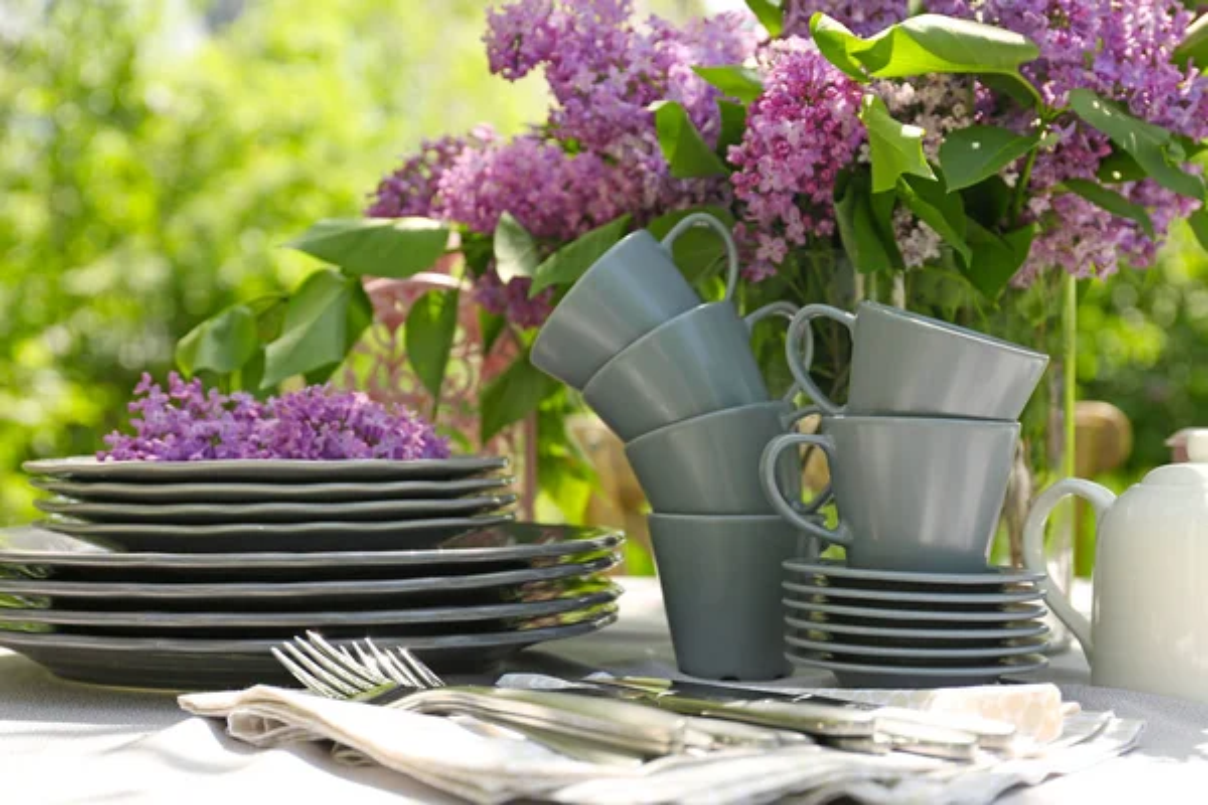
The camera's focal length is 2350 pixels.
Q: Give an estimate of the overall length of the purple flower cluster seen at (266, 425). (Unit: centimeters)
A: 15.9
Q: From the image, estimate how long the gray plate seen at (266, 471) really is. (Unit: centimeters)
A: 20.9
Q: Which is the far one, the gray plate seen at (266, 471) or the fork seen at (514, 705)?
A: gray plate
